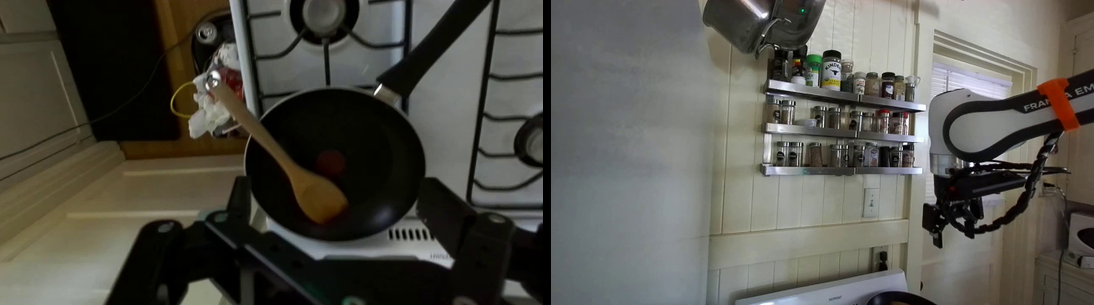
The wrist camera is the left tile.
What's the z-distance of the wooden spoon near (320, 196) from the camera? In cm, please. 48.7 centimeters
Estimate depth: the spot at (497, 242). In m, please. 0.094 meters
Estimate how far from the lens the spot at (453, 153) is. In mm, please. 487 millimeters
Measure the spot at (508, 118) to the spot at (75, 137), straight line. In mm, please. 1722 millimeters
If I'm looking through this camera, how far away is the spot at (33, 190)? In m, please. 1.206 meters
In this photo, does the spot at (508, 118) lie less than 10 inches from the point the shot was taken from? nope
